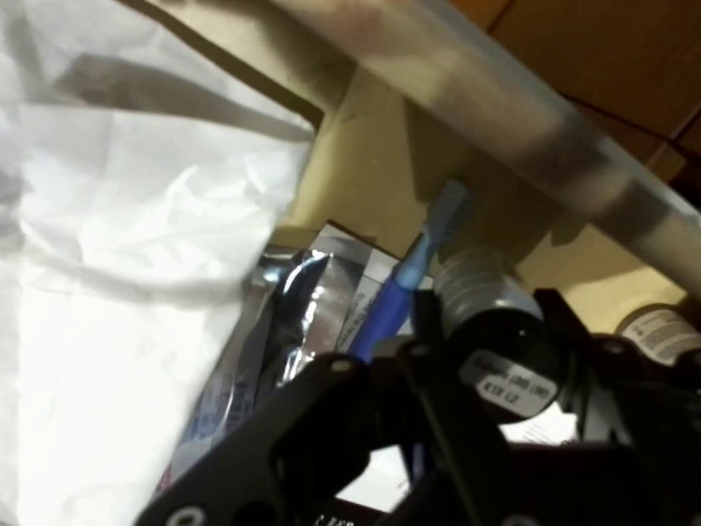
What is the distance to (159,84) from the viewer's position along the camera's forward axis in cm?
13.6

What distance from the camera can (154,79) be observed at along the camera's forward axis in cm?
13.6

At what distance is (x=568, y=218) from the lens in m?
0.186

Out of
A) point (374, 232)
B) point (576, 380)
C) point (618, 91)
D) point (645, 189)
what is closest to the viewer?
point (645, 189)

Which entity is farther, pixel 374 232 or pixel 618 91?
pixel 618 91

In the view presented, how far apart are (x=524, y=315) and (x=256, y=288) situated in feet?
0.275

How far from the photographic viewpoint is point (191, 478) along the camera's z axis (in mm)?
90

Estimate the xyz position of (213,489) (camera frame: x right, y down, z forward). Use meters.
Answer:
(-0.022, 0.036, 0.087)

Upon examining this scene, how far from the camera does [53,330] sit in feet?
0.450

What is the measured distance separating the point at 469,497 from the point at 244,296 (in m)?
0.093

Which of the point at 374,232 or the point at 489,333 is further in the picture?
the point at 374,232

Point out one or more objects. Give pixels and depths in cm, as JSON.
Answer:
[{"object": "bottle", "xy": [496, 333], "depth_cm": 13.3}]

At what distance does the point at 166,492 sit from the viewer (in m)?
0.087

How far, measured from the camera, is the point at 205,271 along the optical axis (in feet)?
0.463

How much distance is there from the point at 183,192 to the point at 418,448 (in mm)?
77

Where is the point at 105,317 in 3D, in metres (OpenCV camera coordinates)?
(-0.061, 0.014, 0.139)

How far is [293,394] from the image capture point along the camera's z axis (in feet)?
0.363

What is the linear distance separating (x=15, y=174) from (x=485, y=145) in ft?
0.290
